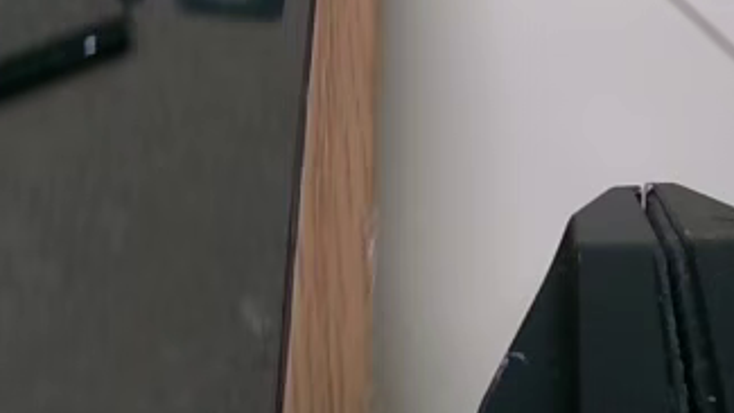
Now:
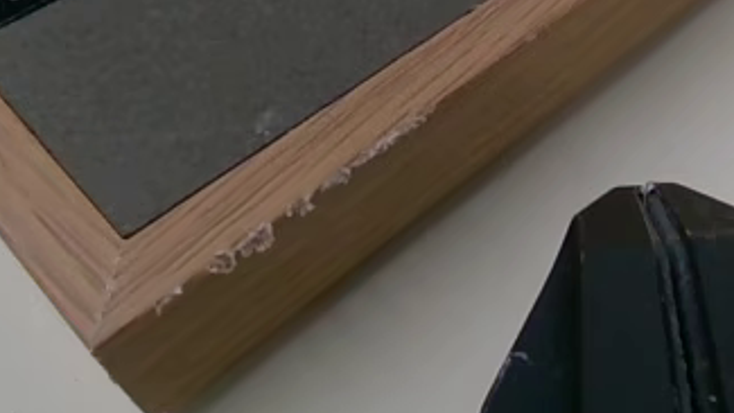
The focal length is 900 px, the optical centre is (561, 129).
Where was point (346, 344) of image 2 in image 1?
out of view
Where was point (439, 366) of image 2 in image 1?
out of view
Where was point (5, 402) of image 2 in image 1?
out of view
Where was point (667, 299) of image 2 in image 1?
on the gripper
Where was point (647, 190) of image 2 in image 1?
on the gripper
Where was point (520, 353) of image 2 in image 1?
on the gripper
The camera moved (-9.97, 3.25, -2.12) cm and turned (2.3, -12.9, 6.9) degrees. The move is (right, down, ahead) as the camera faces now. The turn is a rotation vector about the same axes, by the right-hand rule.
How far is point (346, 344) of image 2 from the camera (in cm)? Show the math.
Same point in image 1: out of view, so can't triangulate
Depth by eye ≈ 12.5 cm
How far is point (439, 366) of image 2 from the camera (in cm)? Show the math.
Same point in image 1: out of view, so can't triangulate
Depth by eye ≈ 12.4 cm
